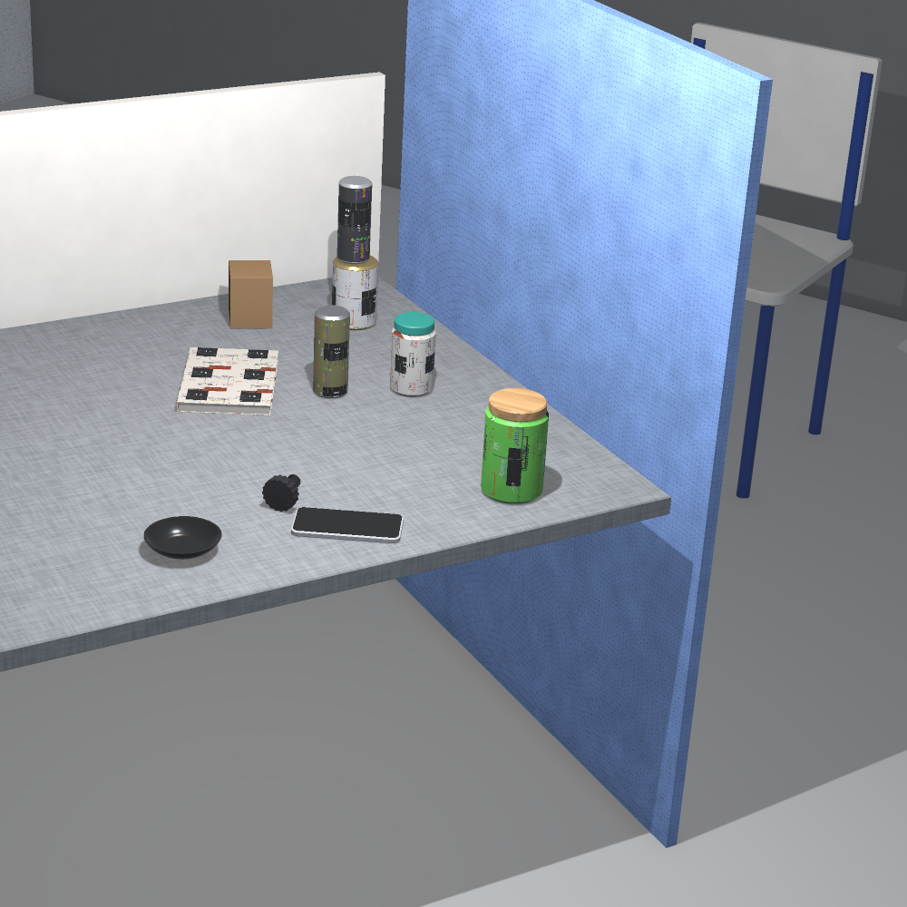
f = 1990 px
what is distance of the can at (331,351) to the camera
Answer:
Estimated at 2.97 m.
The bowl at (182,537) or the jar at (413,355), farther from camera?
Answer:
The jar is further away.
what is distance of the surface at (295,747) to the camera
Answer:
Depth: 3.27 m.
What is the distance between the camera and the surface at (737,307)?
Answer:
I'd say 2.68 m.
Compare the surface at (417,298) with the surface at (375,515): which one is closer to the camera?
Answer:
The surface at (375,515) is closer.
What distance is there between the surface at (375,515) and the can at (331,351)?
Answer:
My estimate is 0.39 m.
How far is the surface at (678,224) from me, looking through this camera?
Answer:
Its depth is about 2.75 m.
